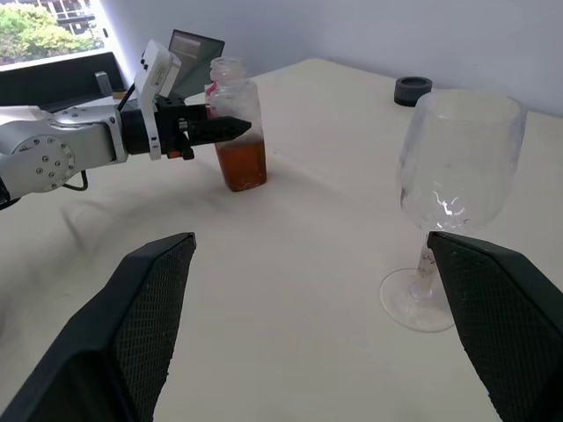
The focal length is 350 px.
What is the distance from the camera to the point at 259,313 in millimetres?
297

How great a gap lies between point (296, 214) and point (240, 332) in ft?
0.517

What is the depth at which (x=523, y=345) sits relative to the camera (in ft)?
0.213

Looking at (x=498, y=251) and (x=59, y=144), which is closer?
(x=498, y=251)

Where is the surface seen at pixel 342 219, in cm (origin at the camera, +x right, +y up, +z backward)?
(7.3, -0.8, -38.2)

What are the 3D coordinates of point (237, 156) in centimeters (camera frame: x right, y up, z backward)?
(-4.5, 6.6, -40.8)

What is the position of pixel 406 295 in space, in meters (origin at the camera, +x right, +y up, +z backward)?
(0.113, -0.073, -0.298)

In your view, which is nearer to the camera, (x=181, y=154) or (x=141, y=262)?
(x=141, y=262)

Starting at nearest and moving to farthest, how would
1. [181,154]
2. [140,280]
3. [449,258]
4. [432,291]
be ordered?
1. [140,280]
2. [449,258]
3. [432,291]
4. [181,154]

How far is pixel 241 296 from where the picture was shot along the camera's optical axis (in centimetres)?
31.2

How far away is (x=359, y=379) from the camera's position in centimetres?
24.8

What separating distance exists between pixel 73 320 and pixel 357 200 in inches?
14.60

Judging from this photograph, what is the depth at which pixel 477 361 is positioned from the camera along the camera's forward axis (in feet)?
0.261

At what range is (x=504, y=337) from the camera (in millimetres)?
70

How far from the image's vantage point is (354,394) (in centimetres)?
24.0

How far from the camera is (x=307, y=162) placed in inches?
19.06

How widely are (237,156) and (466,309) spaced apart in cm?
34.8

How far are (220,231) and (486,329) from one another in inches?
12.88

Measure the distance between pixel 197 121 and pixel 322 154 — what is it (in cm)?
19.9

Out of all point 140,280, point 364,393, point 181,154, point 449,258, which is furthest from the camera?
point 181,154

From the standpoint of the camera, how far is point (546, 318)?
0.060m

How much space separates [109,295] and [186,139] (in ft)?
1.061
